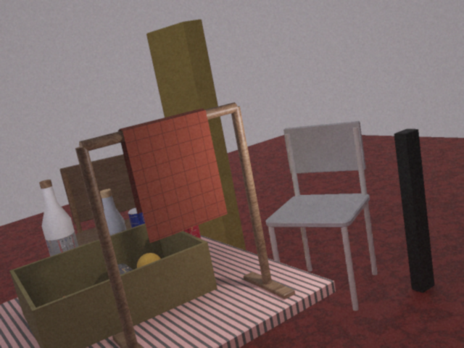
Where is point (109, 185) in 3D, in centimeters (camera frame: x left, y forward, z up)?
(71.9, 300.6, -7.0)

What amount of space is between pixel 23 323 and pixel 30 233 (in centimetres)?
393.8

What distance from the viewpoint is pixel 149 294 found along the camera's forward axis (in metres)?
1.13

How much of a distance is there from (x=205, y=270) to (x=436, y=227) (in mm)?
2476

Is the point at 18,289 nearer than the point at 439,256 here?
Yes

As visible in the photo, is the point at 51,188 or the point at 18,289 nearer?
the point at 18,289

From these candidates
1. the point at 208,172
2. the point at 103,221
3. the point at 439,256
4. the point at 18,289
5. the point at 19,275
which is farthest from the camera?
the point at 439,256

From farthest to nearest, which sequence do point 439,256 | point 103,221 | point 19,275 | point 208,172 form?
point 439,256
point 19,275
point 208,172
point 103,221

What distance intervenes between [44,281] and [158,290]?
0.35m

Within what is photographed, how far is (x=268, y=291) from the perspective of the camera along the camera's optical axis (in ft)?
3.80

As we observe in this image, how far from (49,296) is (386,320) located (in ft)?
5.28

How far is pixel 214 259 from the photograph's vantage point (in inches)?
55.36

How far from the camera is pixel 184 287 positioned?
46.36 inches

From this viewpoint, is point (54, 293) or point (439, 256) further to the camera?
point (439, 256)

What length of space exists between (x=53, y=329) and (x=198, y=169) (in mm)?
434

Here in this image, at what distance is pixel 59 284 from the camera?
132.1 cm

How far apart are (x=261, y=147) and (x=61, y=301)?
5.96 m

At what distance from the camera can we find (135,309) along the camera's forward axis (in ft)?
3.67

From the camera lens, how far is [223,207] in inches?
42.44

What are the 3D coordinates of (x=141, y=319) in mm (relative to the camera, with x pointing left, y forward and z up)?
(200, 1129, -319)

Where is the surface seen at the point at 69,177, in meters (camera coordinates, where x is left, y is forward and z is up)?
(0.926, 2.938, -0.023)

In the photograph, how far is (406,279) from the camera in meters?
2.69

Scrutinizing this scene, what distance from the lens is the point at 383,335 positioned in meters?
2.25
